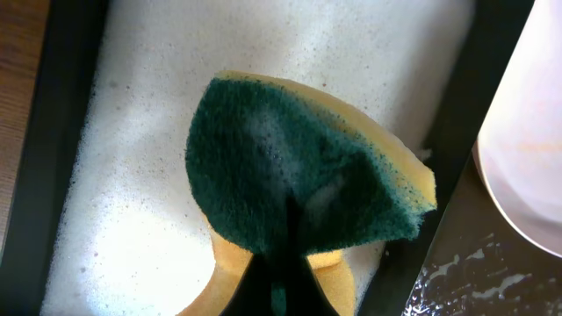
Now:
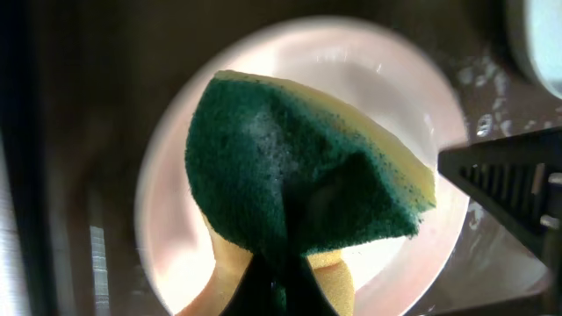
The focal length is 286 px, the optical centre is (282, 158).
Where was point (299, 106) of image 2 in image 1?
moved
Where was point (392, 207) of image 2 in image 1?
on the gripper
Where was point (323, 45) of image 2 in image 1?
out of view
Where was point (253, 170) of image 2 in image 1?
moved
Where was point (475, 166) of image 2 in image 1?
out of view
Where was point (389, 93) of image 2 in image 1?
out of view
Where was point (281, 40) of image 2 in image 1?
out of view
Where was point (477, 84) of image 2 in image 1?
out of view
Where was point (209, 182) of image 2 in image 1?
on the gripper
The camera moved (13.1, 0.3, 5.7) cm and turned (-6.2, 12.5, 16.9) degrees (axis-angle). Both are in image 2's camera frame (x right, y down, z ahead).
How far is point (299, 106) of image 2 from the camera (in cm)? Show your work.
Same point in image 1: it moved, so can't triangulate
Estimated depth ≈ 8.4 cm
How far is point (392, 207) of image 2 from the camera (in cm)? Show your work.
Same point in image 1: it moves with the camera, so can't triangulate
Estimated depth ≈ 7.9 cm
